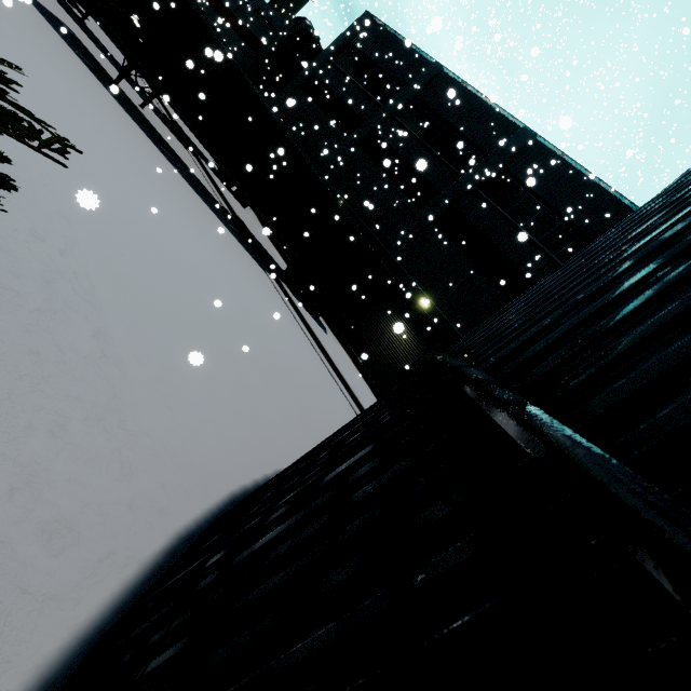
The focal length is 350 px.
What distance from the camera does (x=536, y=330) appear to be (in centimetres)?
166

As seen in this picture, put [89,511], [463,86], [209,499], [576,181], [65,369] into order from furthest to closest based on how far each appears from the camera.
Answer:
[463,86]
[576,181]
[209,499]
[65,369]
[89,511]

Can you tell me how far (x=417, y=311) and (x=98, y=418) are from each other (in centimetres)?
1744

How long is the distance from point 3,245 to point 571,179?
2210 cm

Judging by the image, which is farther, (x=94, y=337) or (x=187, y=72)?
(x=187, y=72)

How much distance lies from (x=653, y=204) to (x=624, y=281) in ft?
5.64

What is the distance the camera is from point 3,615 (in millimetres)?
1880

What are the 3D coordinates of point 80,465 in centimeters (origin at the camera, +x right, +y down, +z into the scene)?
(-211, 96, 275)

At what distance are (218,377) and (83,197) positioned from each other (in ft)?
12.2

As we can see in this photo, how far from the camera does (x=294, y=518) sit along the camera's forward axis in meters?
1.70

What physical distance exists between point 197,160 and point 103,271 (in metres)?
16.3

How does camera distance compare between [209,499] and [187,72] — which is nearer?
[209,499]

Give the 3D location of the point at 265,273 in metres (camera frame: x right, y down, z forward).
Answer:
(-3.31, -2.96, 14.23)

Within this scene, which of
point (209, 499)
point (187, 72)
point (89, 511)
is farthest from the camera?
point (187, 72)

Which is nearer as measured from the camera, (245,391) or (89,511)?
(89,511)

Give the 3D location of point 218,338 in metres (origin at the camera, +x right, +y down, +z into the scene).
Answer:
(-2.44, -0.13, 6.64)

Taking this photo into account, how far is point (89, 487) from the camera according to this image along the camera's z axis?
8.82ft

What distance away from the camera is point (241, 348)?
725 centimetres

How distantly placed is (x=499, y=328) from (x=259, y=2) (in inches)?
1623

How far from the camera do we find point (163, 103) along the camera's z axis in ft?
66.1

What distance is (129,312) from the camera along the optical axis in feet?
15.7

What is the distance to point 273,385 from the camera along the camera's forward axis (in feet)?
24.1

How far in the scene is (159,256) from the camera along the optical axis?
22.4 ft
